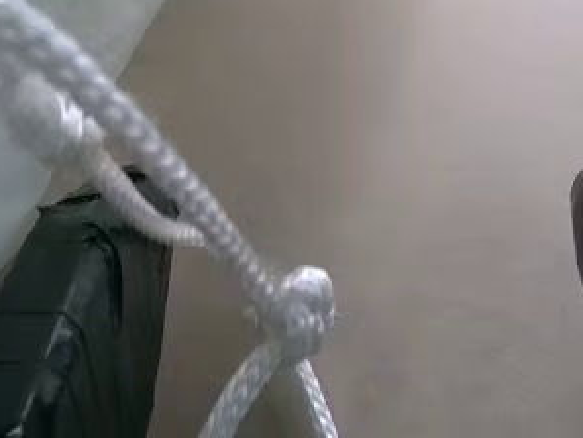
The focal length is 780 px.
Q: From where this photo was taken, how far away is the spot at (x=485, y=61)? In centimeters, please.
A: 15.4 cm.
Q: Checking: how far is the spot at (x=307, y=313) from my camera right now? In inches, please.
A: 3.1 in.
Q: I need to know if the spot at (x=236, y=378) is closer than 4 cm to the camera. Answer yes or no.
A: No.
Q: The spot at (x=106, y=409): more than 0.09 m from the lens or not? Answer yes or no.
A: No.
